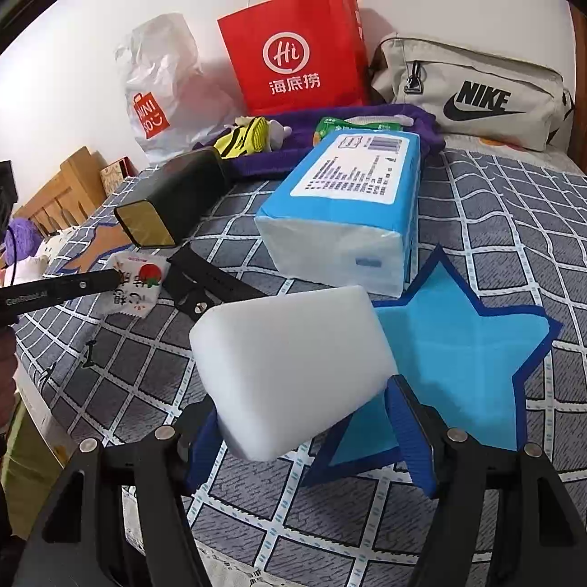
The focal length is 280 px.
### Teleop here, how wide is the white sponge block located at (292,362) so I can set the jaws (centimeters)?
About 5.5 cm, judging by the image.

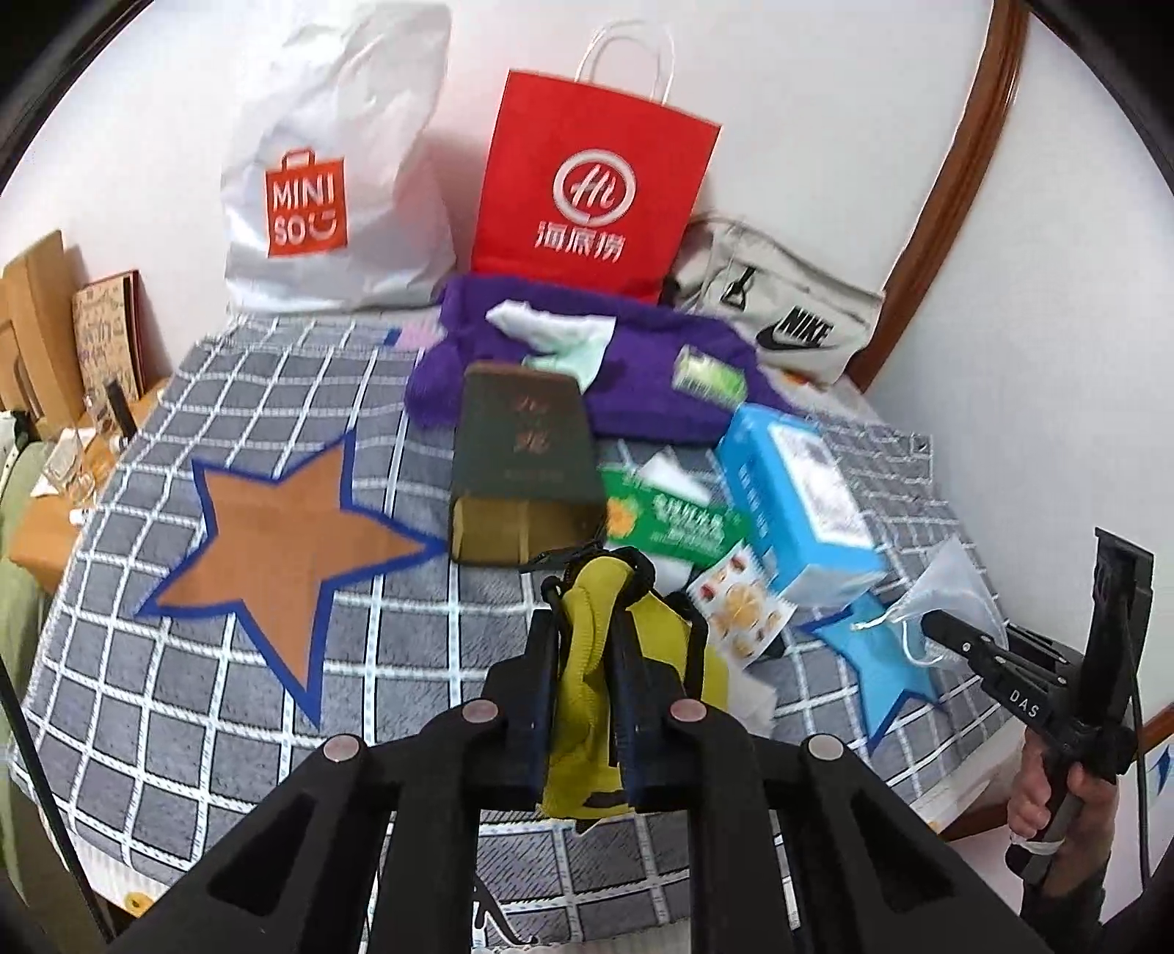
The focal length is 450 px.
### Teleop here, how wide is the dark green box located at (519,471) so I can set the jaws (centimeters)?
About 7.5 cm, judging by the image.

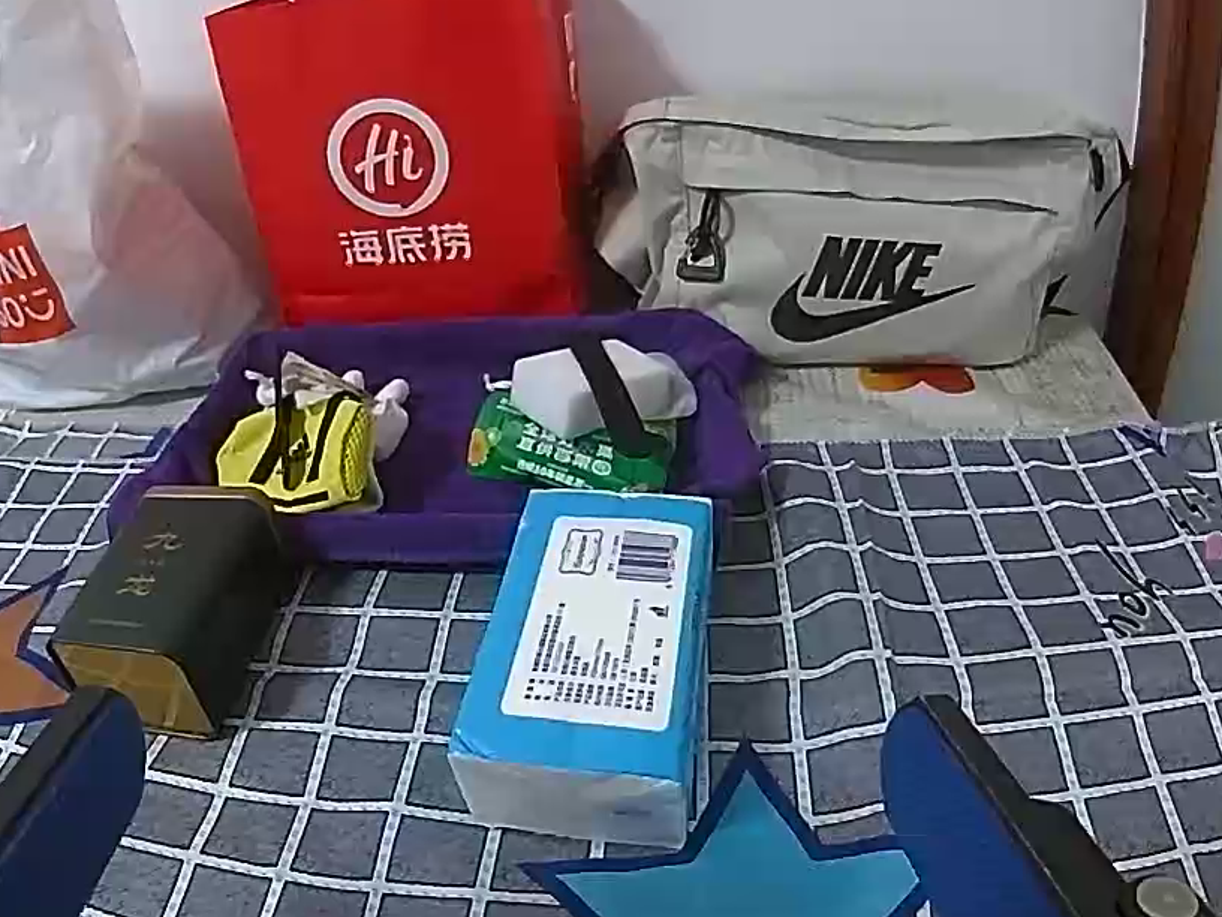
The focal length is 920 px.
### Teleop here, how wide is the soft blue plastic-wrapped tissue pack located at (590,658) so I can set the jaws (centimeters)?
About 9.3 cm, judging by the image.

